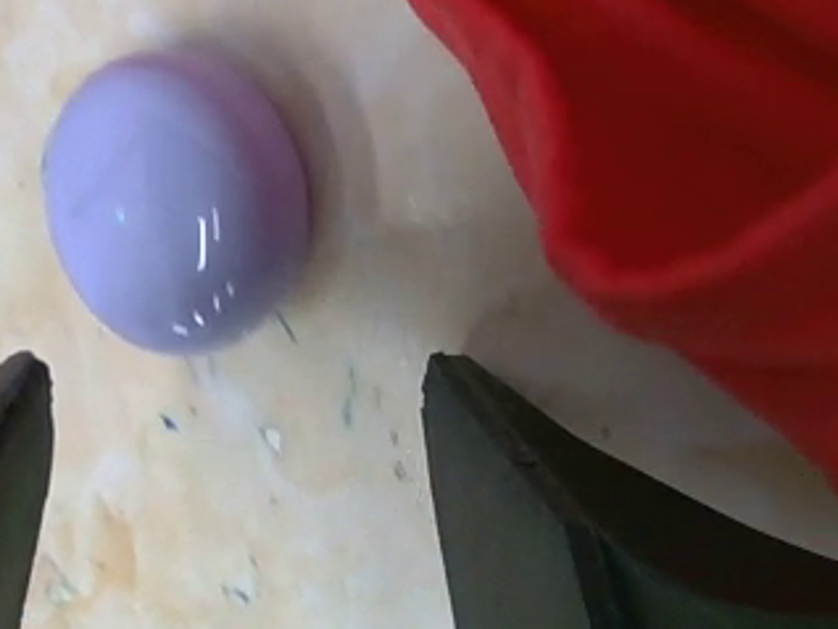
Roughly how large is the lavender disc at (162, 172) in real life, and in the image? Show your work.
Actual size ~ 4.7 cm
Edge pixels: (108, 63), (244, 334)
Size in pixels = sqrt((244 - 108)**2 + (334 - 63)**2) = 303 px
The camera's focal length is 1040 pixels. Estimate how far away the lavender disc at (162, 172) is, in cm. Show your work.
Depth = focal length * actual size / size in pixels = 1040 * 4.7 / 303 = 16.1 cm
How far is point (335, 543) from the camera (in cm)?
17.4
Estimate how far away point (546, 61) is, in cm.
10.0
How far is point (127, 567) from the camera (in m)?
0.212
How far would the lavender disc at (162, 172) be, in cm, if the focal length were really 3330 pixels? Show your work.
Depth = focal length * actual size / size in pixels = 3330 * 4.7 / 303 = 51.7 cm
